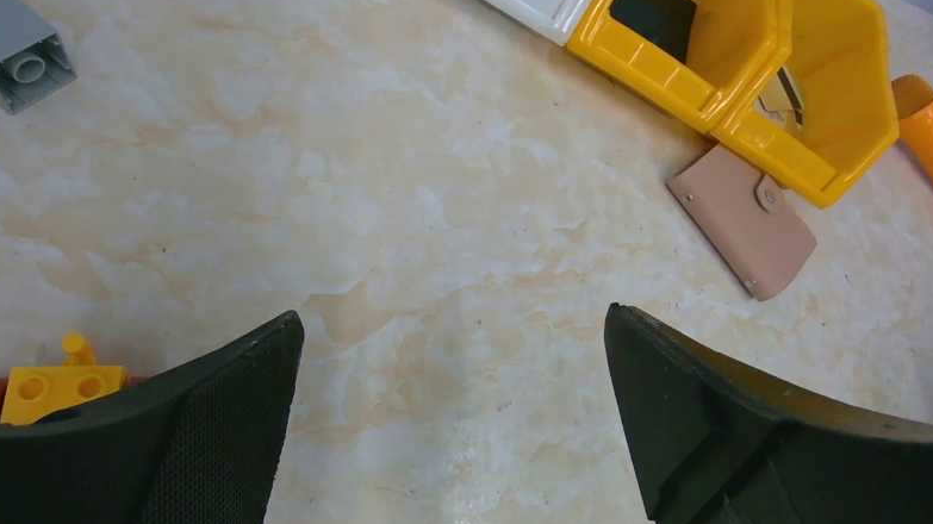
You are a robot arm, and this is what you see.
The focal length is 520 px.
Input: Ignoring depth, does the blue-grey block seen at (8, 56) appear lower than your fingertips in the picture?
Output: No.
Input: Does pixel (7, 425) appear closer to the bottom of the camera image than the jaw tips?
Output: Yes.
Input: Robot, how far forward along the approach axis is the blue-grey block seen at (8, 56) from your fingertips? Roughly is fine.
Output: 10 centimeters.
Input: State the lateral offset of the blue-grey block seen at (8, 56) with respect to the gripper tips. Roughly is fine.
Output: Left: 17 centimeters.
